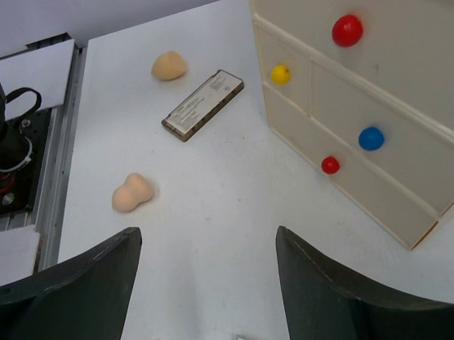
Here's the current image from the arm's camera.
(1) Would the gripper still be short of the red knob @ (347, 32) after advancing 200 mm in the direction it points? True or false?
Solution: false
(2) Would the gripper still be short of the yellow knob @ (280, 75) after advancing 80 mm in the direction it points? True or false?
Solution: true
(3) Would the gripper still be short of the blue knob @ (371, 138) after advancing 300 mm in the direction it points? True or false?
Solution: false
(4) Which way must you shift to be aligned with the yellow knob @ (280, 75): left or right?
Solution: right
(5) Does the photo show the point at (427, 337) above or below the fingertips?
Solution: below
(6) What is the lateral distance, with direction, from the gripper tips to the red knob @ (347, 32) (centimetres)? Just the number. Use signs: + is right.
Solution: 8.5
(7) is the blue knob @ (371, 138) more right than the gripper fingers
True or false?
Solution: true
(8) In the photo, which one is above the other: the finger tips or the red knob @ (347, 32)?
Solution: the red knob @ (347, 32)
